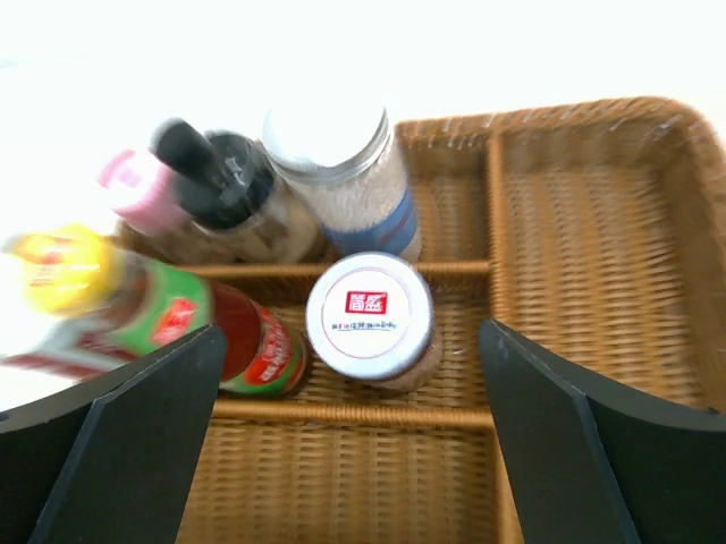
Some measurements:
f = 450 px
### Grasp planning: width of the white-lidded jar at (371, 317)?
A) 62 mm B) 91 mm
A)

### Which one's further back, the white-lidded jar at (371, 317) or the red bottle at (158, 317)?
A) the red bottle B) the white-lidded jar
B)

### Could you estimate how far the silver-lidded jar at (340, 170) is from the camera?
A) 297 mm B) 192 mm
B)

